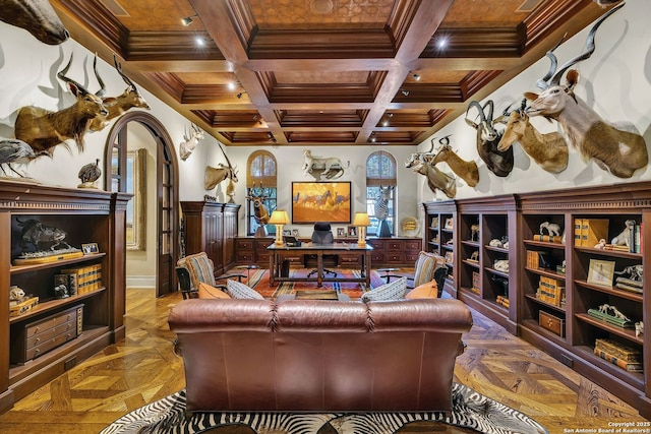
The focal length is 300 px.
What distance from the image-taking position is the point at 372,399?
1913 millimetres

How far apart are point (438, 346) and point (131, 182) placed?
19.1 ft

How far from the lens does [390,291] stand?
7.11 ft

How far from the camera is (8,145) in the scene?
212 cm

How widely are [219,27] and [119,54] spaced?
4.47 ft

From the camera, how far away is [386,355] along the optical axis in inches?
72.5

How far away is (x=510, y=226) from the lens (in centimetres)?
360

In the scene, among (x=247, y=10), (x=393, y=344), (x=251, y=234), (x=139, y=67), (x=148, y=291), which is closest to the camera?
(x=393, y=344)

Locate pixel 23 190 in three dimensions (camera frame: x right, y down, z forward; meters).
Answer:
(-2.25, -0.20, 2.22)

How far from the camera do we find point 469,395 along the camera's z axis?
2309mm

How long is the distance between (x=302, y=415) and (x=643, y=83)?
138 inches

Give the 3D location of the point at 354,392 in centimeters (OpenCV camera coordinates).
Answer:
(19, 113, 191)

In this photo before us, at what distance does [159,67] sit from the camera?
11.6 ft

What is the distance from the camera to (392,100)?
4668mm

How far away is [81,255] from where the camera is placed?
298 centimetres

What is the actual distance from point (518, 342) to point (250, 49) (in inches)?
173

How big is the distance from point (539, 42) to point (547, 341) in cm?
302

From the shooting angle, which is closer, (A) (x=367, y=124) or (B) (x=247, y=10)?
(B) (x=247, y=10)

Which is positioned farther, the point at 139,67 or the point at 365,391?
the point at 139,67

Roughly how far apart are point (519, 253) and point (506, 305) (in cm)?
80

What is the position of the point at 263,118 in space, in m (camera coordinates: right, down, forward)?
(-1.12, -1.80, 5.45)

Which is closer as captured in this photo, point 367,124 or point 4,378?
point 4,378

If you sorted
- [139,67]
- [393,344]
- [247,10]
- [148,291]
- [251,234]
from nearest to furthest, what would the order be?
[393,344]
[247,10]
[139,67]
[148,291]
[251,234]
